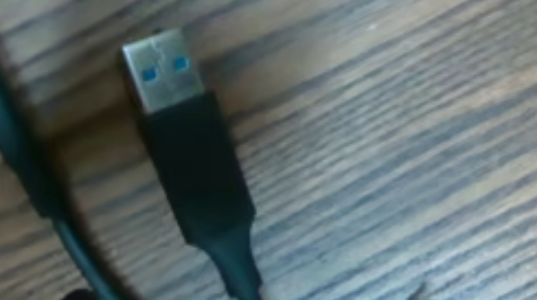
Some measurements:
Please tell me the depth of the silver USB plug as seen from the camera. Measure in cm.
12.7
Judging by the image, how wide do you think the silver USB plug is in cm?
1.2
